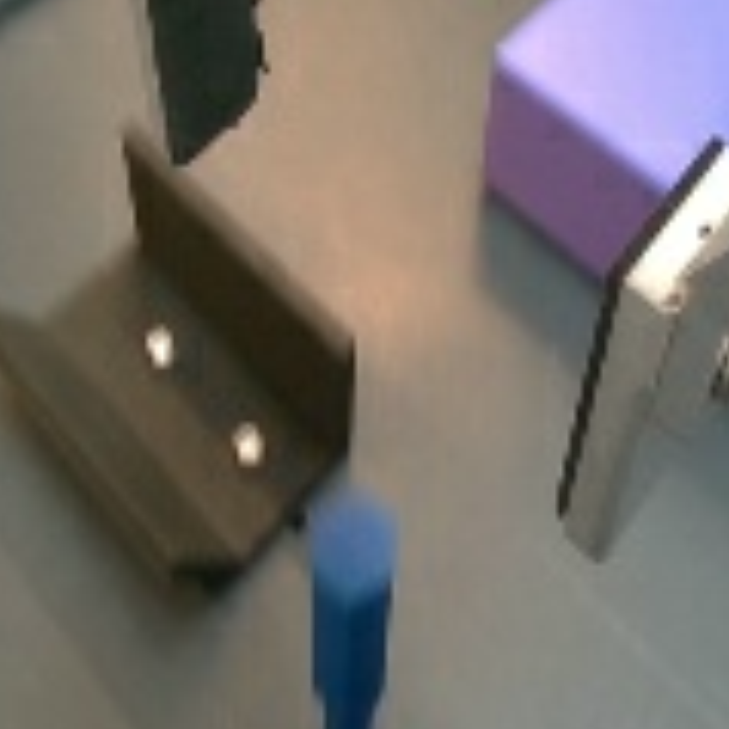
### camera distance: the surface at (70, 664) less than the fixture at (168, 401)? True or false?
True

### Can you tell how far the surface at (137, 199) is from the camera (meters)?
Approximately 0.385 meters.

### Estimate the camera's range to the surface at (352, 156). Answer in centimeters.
I'd estimate 44.4 centimeters.

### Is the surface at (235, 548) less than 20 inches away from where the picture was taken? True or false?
True

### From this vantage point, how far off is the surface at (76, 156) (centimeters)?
Close to 43.9 centimeters.

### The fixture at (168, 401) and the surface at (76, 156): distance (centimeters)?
About 12.3 centimeters.

